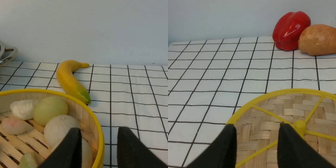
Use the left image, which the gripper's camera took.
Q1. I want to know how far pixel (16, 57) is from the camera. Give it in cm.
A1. 60.3 centimeters

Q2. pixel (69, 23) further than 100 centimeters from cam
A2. no

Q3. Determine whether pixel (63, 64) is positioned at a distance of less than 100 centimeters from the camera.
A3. yes

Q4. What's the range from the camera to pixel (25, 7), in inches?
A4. 20.6 inches

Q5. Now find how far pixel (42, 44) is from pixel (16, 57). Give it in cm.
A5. 8.8 centimeters

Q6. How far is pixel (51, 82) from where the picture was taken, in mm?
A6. 510 millimeters

